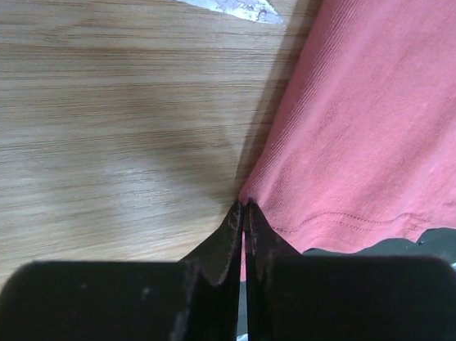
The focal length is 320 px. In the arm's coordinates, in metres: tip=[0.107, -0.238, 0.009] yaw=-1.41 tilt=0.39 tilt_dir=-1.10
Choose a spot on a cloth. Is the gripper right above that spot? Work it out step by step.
Cloth: pixel (390, 142)
Where the gripper would land: (243, 206)
Gap right in the picture: about 0.072 m
Gap up in the picture: about 0.022 m
Picture right, in the arm's axes = (cos(yaw), sin(yaw)) = (cos(-1.41), sin(-1.41)) = (0.160, -0.987)
Picture up, in the arm's axes = (-sin(yaw), cos(yaw)) = (0.987, 0.160)
Move = gap right * picture right + gap up * picture up = 0.072 * (0.160, -0.987) + 0.022 * (0.987, 0.160) = (0.033, -0.068) m
Goal = tip + move = (0.107, -0.238) + (0.033, -0.068) = (0.140, -0.306) m
Length of the move = sqrt(0.033^2 + (-0.068)^2) = 0.076 m
Lined up (within 0.02 m)? 0.076 >= 0.02, so no
